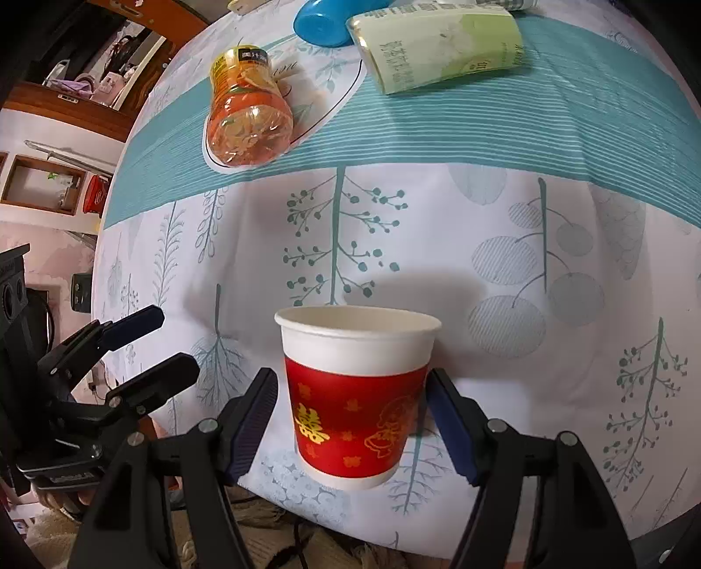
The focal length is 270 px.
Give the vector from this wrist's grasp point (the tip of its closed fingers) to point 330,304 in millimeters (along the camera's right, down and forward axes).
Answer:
(-14, -35, 33)

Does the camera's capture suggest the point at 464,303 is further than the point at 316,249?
No

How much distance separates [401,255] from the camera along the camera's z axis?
14.7 cm

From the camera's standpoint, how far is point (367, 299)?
154 mm

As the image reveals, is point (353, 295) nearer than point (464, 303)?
No

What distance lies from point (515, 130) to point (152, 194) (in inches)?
16.10

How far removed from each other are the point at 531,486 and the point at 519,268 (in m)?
0.135

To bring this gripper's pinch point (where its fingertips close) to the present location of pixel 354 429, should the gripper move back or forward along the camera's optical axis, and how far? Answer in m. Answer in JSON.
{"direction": "back", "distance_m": 0.036}

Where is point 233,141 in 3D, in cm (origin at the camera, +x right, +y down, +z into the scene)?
(-8.2, -11.1, 14.9)

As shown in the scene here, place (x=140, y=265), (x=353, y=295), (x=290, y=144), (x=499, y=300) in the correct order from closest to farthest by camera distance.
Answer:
(x=499, y=300)
(x=353, y=295)
(x=290, y=144)
(x=140, y=265)

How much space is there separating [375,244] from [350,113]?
10.8 centimetres

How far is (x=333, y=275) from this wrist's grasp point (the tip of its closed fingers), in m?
0.063

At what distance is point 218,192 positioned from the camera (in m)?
0.210

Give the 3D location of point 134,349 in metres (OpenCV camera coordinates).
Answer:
(-0.296, 0.065, 0.274)

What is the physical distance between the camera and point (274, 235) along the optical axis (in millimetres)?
181

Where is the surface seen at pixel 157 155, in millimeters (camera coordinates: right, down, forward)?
(-296, -223, 283)

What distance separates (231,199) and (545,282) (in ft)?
0.774

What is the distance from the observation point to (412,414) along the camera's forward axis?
0.107 m

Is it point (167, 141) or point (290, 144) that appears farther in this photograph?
point (167, 141)

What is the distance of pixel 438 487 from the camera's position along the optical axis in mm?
131

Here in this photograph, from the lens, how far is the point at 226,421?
3.11 inches

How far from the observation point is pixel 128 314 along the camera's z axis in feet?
0.934

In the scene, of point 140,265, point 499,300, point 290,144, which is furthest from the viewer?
point 140,265

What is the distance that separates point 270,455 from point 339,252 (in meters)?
0.162

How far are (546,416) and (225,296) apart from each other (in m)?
0.237

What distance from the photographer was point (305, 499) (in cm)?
16.6

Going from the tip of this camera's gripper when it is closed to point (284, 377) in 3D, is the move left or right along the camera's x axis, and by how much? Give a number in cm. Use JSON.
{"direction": "left", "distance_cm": 4.7}
